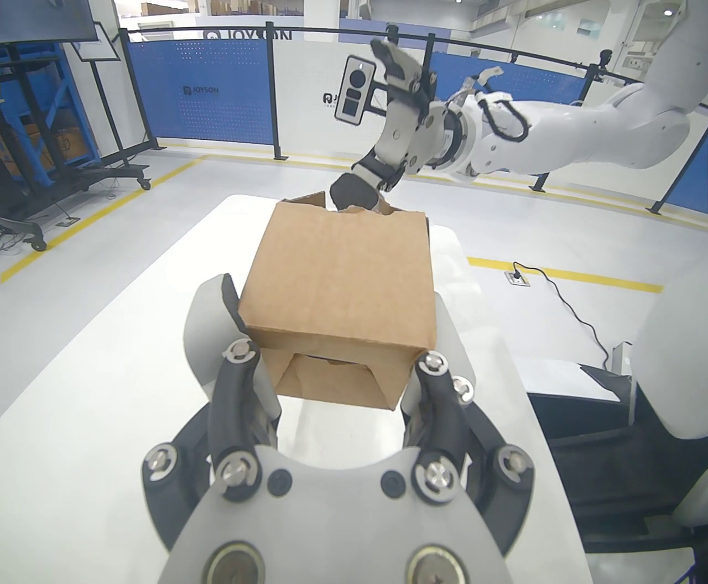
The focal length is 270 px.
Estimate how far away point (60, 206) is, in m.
1.830
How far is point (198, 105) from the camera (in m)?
2.679
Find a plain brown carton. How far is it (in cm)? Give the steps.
Location: (338, 304)
Opposite edges: (245, 284), (434, 314)
Span in the image = sqrt((434 - 245)^2 + (314 - 284)^2) = 191 px
Real span: about 7.6 cm
Distance = focal length * real span / span in the image = 270 * 7.6 / 191 = 10.7 cm
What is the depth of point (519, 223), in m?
2.125
